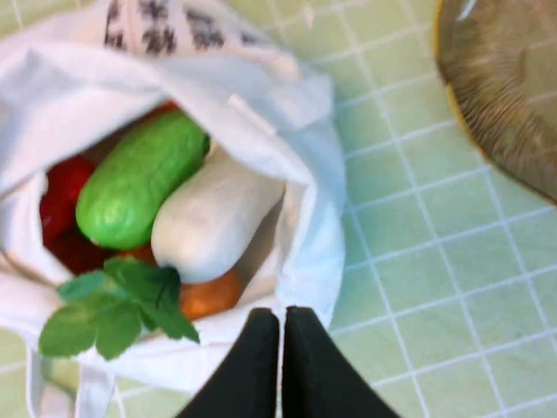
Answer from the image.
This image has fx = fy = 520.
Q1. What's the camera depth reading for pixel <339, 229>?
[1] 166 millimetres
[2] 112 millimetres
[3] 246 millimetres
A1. 3

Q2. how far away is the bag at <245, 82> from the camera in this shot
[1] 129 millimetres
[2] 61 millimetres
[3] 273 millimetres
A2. 3

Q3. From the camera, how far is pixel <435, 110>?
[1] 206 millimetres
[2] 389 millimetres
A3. 2

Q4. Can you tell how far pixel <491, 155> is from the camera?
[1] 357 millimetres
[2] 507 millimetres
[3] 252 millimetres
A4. 1

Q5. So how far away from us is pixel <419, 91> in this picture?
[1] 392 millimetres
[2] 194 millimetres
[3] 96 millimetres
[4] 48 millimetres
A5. 1

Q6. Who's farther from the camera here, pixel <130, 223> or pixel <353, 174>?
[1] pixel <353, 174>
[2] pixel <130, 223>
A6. 1

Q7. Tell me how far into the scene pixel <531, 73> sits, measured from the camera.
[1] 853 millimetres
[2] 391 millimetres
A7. 2

